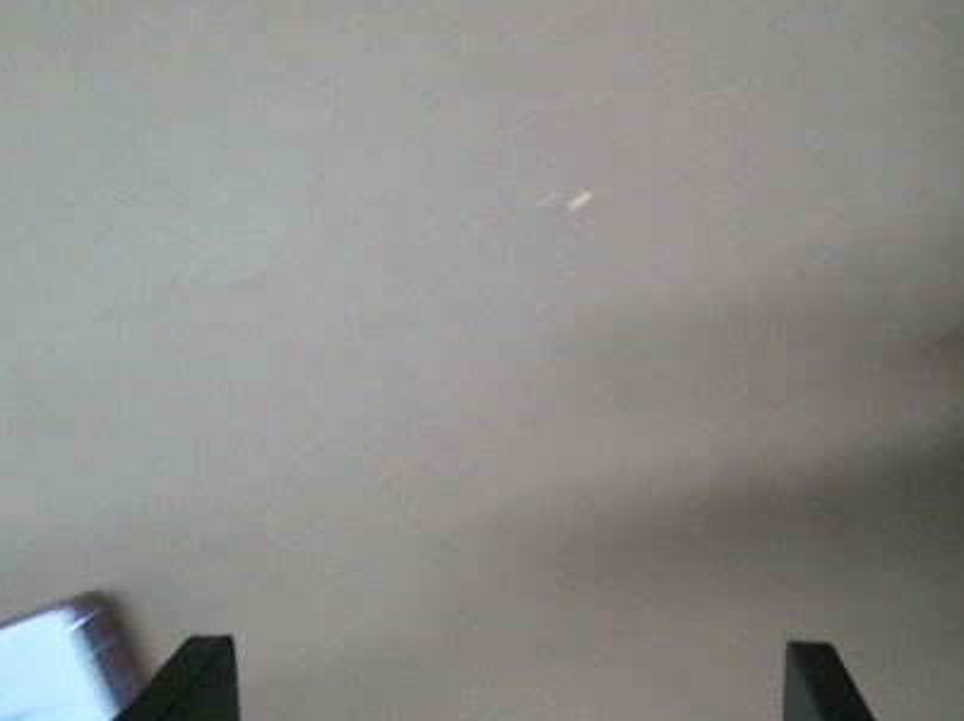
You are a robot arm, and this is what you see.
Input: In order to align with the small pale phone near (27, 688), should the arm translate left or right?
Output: left
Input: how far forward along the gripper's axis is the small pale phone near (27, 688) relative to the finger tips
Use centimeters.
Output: 12.7cm
